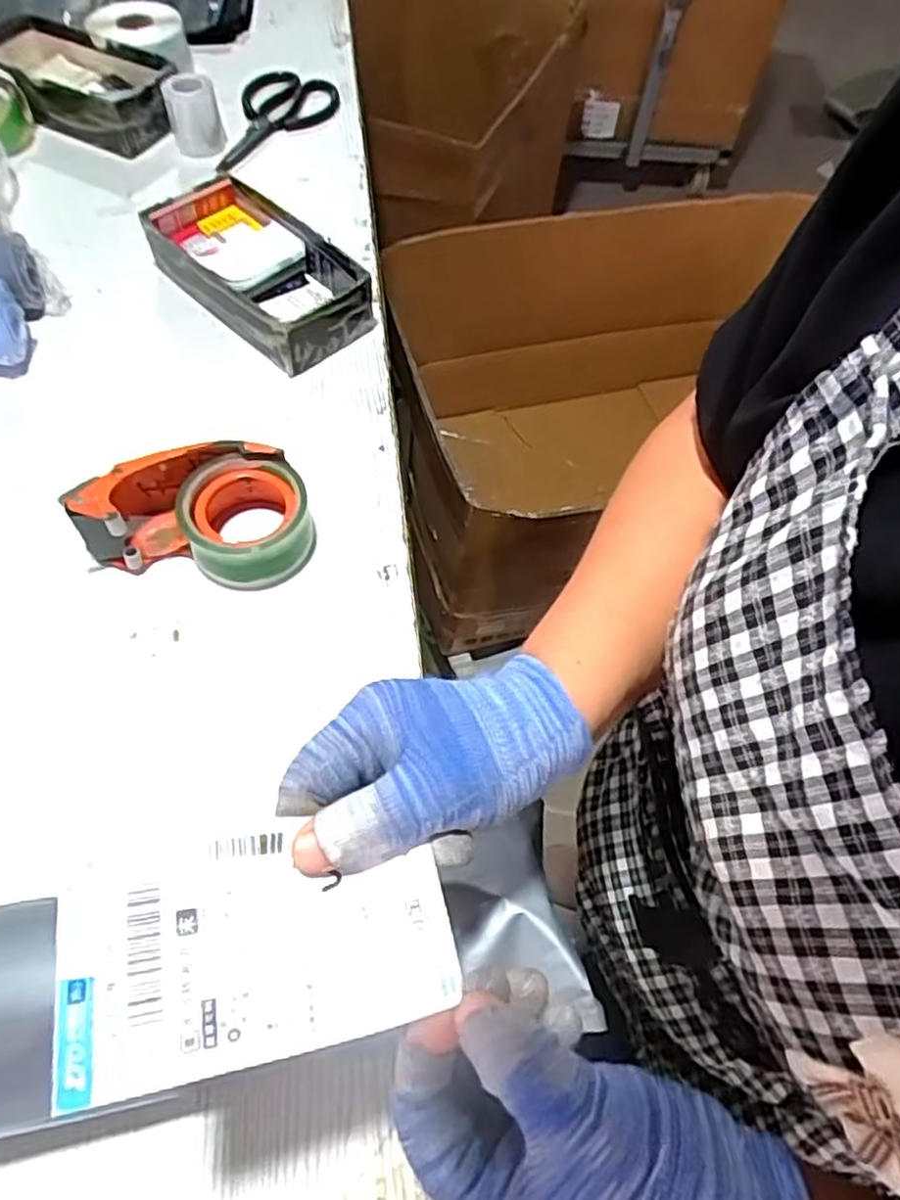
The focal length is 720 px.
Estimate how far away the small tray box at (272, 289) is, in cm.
68.0
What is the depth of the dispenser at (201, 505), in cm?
53.5
